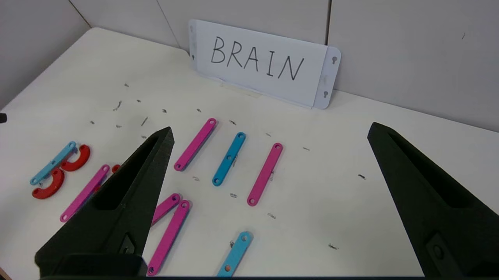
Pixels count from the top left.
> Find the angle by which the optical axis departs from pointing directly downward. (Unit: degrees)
32
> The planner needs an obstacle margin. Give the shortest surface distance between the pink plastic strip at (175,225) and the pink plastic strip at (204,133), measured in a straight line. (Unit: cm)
6
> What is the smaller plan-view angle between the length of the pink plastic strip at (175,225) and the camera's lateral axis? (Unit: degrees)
69
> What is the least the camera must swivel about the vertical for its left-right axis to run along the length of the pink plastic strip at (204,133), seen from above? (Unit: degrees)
59
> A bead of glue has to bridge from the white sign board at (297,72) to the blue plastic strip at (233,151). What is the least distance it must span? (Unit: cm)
10
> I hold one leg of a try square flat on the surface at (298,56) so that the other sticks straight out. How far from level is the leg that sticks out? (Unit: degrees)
29
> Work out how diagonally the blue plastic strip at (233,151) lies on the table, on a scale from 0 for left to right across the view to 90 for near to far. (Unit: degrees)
65
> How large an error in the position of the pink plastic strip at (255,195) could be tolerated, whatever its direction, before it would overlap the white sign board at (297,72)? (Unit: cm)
10
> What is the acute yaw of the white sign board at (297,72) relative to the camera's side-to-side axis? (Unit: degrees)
29
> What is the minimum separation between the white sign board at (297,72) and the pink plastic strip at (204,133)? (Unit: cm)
10
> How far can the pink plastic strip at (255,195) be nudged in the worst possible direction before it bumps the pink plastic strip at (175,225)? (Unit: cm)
10
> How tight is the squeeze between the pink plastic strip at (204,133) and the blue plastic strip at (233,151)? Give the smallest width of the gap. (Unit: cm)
5
